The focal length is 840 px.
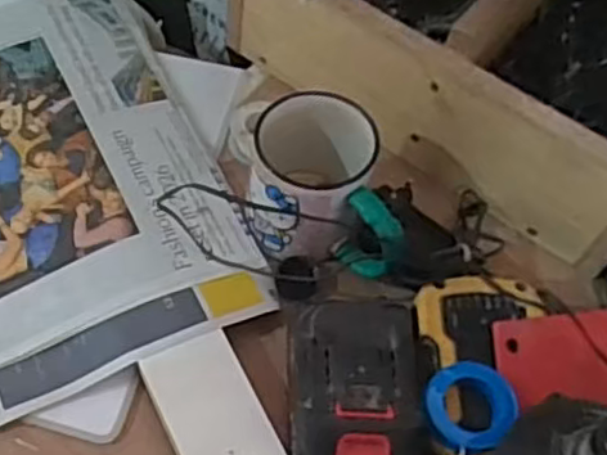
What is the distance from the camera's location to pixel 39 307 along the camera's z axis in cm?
55.7

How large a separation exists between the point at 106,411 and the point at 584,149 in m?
0.346

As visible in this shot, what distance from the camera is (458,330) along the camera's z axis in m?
0.551

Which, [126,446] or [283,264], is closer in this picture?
[126,446]

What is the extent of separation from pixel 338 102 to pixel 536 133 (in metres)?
0.127

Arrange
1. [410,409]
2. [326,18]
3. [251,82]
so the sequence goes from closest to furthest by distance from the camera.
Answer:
[410,409], [326,18], [251,82]

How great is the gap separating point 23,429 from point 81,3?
0.370m

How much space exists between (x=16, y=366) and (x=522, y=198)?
0.370 meters

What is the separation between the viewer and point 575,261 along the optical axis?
64.1 cm

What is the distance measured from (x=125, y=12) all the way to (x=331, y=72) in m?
0.189

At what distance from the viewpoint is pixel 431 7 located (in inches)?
27.23

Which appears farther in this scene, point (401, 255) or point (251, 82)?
point (251, 82)

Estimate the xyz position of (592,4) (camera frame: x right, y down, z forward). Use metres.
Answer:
(0.205, -0.162, 0.685)

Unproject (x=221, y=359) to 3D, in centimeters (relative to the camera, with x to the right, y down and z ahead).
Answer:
(-5.4, 8.6, 54.5)

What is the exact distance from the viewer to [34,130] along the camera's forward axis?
624 mm

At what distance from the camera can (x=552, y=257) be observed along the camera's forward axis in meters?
0.648

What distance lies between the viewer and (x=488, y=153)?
62.0cm

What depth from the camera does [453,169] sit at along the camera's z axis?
65.5 cm

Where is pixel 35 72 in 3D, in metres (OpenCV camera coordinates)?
(-0.212, -0.124, 0.649)

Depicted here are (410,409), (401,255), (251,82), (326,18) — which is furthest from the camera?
(251,82)

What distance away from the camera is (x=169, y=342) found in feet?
1.809

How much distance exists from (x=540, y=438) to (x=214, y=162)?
0.304 metres
